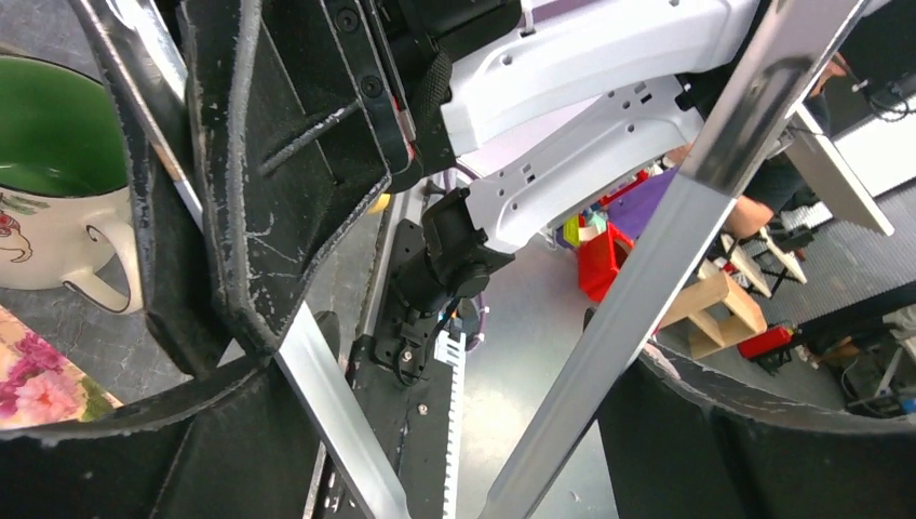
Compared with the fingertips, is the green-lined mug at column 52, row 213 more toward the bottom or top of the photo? Top
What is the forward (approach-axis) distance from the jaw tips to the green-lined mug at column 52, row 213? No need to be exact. 10 centimetres
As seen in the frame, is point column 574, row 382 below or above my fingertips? Below
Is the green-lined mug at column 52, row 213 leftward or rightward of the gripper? Left
